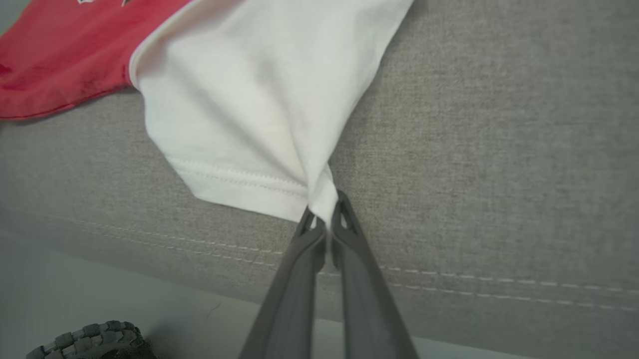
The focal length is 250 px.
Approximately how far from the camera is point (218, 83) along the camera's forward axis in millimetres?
104

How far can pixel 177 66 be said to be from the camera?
11.0 centimetres

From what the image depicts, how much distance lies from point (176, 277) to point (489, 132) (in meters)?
0.17

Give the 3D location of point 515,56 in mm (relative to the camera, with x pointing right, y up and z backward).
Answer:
(71, 44, -85)

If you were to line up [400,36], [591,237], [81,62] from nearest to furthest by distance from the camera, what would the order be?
1. [591,237]
2. [400,36]
3. [81,62]

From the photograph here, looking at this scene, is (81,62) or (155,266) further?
(81,62)

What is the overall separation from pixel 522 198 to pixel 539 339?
0.169ft

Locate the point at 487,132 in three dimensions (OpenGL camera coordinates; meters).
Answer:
(0.058, 0.016, -0.083)

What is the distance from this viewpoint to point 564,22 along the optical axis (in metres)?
0.08

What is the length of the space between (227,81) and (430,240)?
0.335ft

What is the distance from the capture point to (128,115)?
0.14m

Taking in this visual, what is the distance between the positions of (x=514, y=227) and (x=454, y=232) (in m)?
0.02

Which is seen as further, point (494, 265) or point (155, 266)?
point (155, 266)

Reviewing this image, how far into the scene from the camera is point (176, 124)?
0.11 meters

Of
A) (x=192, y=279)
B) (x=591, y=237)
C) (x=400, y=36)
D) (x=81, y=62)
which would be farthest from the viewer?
(x=81, y=62)

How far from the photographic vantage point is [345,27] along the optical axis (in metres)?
0.09

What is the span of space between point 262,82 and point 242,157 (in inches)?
1.31

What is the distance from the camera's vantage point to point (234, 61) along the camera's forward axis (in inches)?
4.08

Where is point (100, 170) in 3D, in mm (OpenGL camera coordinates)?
(-136, 5, -148)

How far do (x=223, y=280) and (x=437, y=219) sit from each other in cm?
10.5

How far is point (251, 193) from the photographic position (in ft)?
0.36

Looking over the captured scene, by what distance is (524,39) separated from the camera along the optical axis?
0.281 ft

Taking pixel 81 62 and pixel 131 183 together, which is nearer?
pixel 131 183
